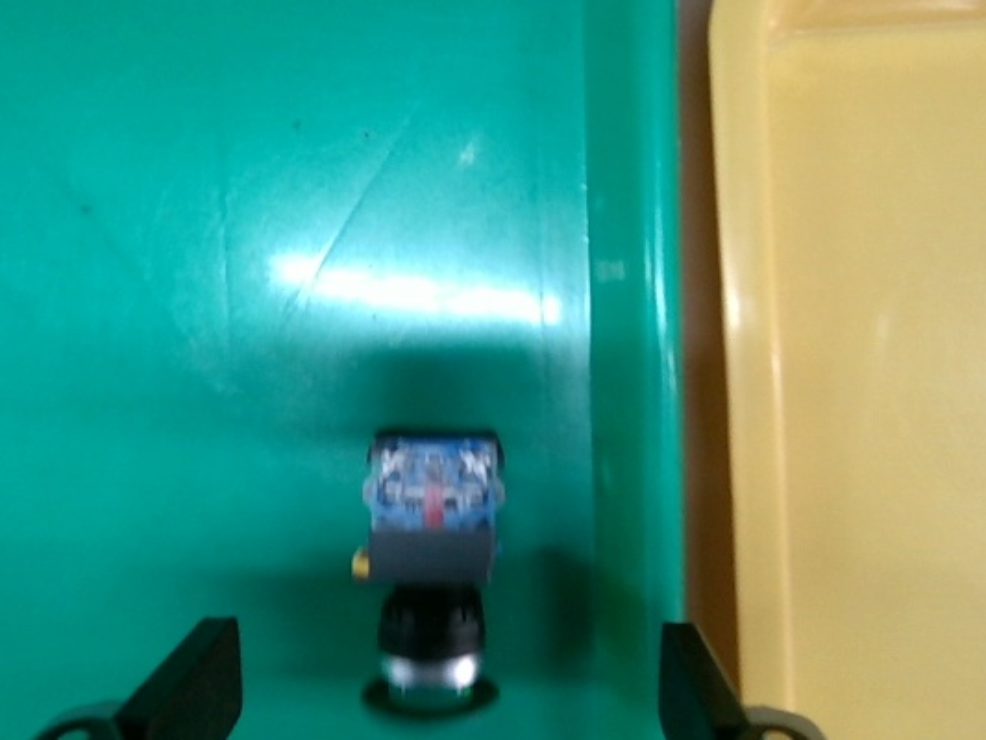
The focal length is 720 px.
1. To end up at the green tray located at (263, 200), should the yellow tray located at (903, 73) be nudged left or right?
Left
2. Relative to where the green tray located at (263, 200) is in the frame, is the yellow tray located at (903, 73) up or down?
Up
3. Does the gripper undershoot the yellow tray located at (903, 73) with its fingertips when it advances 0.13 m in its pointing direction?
No
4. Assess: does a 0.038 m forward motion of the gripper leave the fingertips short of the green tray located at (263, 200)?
Yes
